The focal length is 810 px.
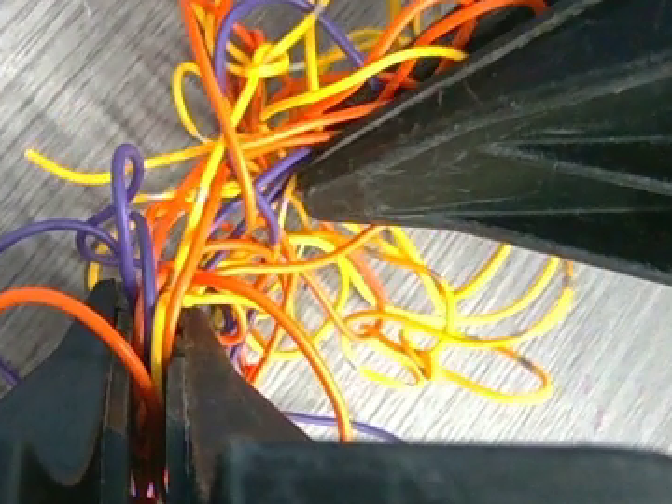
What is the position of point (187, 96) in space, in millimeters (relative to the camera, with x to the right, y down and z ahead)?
(-30, -31, 159)

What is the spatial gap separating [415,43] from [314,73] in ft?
0.07

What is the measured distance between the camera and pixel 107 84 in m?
0.15

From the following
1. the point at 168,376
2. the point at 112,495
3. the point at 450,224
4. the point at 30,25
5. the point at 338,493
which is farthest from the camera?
the point at 450,224

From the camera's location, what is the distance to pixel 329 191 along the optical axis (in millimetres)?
151

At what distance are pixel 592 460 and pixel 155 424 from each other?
80mm

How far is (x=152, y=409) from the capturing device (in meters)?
0.11

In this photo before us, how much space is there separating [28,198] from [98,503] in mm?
86

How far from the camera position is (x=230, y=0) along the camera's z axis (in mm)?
157

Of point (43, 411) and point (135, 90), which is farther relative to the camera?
point (135, 90)

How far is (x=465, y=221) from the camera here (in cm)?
15.6

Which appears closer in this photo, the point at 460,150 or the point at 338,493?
the point at 338,493

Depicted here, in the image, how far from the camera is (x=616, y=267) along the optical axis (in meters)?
0.15

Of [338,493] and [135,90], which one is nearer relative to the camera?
[338,493]

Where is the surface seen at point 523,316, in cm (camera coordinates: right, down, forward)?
(5.0, 1.8, 24.0)

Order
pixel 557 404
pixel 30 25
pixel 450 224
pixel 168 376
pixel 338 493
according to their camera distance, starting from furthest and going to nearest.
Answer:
pixel 557 404, pixel 450 224, pixel 30 25, pixel 168 376, pixel 338 493

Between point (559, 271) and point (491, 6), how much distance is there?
12.7cm

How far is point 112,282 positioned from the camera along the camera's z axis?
0.14 m

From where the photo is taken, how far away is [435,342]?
216mm

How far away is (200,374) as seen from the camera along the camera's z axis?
0.333ft

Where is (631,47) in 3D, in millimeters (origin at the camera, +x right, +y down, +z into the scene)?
(38, -27, 114)

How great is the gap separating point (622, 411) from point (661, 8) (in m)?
0.19

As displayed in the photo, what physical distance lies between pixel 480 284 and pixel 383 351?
0.04m
